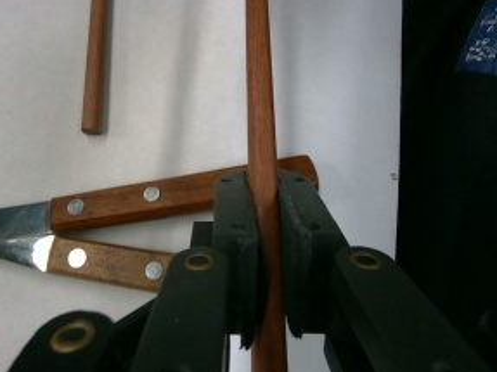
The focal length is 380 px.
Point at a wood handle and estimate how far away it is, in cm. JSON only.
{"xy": [122, 265], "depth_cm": 12.9}
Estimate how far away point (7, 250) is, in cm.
13.2
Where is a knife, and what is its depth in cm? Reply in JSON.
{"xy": [11, 232], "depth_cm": 13.2}
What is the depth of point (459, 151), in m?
0.172
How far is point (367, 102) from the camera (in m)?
0.161
